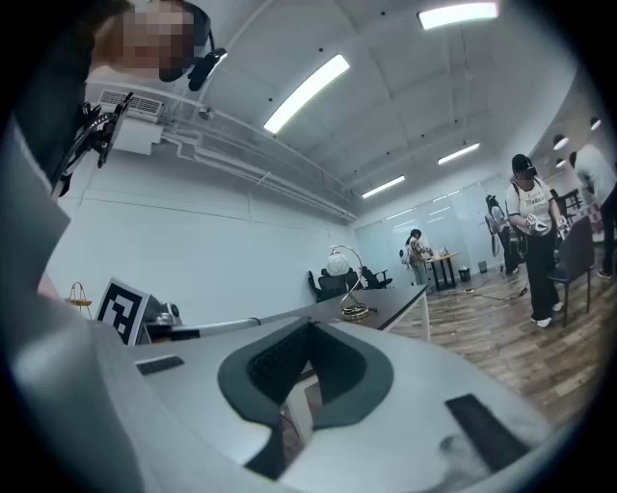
Q: Checking: how far is point 278,119 from the lamp seen at 337,264?
A: ~1.73 m
Q: What is the depth separation between point 278,119 and point 236,238, the farther of the two?
A: ~0.74 m
Q: Compare the depth of the lamp seen at 337,264 and point 295,242. Which is farther?
A: Point 295,242
Q: closer one? point 314,252 / point 288,275
A: Point 288,275
Q: From where the camera is, is point 351,214 the more distant one compared to point 274,249? Write 1 for yes and 0 for no.
A: 1
Q: How far are point 288,275 and point 351,214 from each other?
A: ~2.87 m
